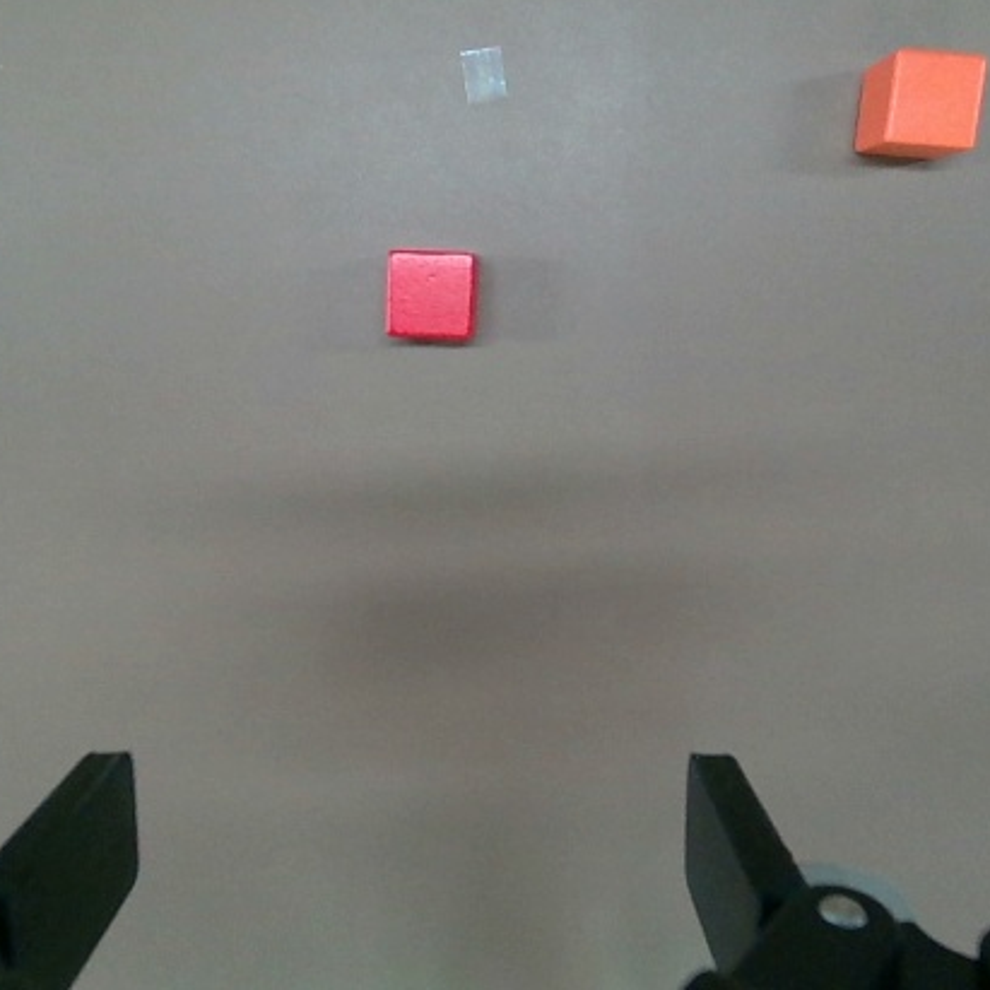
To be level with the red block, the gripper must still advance 37.3cm.
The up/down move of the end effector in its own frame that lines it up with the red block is 10.1cm up.
